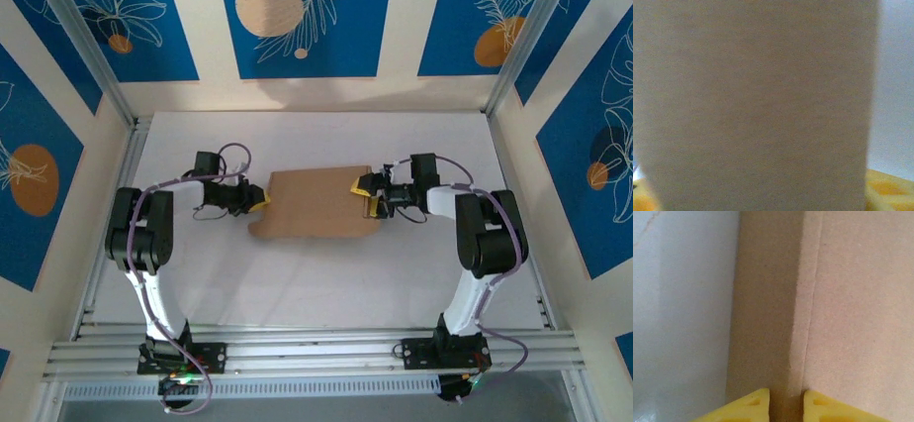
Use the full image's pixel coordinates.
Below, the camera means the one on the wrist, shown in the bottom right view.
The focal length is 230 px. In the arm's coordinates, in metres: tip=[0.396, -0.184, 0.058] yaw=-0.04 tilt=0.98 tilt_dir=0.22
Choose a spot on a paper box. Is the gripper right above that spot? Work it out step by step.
Paper box: at (869, 324)
Where the gripper would land: (739, 383)
Error right in the picture: about 0.053 m
Error up in the picture: about 0.024 m
Picture right, in the arm's axes = (cos(yaw), sin(yaw)) = (cos(-0.04), sin(-0.04)) = (0.999, -0.040)
Picture up, in the arm's axes = (-sin(yaw), cos(yaw)) = (0.040, 0.999)
Move = error right * picture right + error up * picture up = 0.053 * (0.999, -0.040) + 0.024 * (0.040, 0.999) = (0.054, 0.022) m
New position = tip + move = (0.396, -0.184) + (0.054, 0.022) = (0.450, -0.162) m
Length of the move = sqrt(0.054^2 + 0.022^2) = 0.058 m
Lined up (within 0.02 m)? 0.058 >= 0.02, so no
